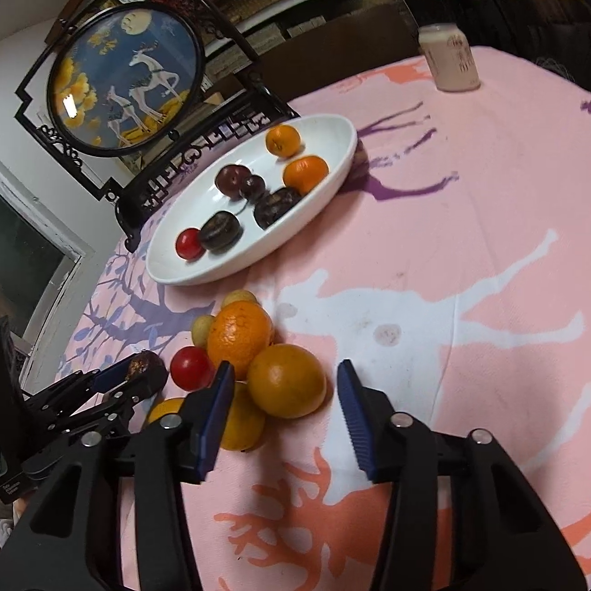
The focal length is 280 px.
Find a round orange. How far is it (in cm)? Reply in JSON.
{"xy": [287, 380], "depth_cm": 11.4}
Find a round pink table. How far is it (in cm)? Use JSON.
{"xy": [518, 227], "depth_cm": 11.5}
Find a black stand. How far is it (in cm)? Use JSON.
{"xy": [127, 82], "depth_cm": 31.4}
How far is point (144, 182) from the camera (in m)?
0.459
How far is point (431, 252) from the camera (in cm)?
14.4
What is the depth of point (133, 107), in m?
0.350
